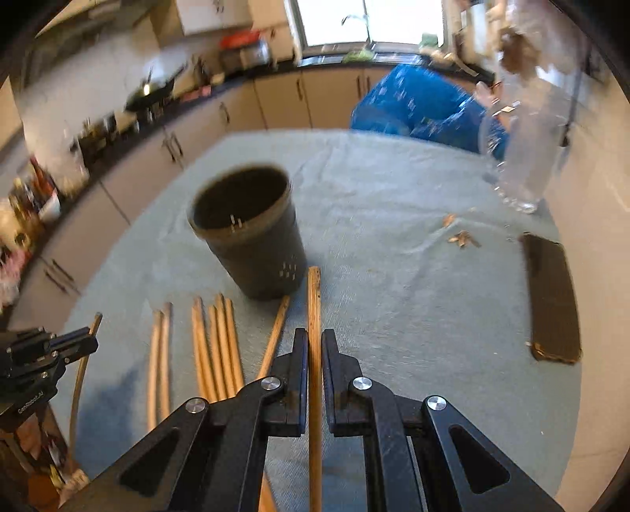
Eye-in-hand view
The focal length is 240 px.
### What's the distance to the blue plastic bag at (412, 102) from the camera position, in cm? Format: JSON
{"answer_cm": 50.8}

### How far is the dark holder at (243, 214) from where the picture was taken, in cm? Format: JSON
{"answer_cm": 20.4}

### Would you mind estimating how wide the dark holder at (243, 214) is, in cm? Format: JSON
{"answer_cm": 6.9}

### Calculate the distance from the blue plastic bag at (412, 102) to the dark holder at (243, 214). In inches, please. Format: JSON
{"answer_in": 24.6}

